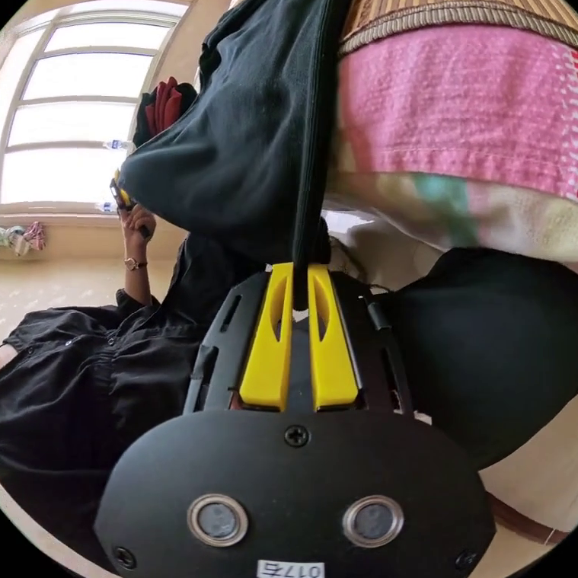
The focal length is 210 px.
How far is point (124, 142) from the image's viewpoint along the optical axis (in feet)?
4.496

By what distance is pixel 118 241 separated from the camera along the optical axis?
69.38 inches

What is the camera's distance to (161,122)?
26.04 inches

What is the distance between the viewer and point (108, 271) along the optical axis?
1567mm

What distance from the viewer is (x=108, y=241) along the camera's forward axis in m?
1.698

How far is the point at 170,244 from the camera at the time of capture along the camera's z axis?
209.6cm

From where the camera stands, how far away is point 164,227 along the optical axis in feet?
6.395
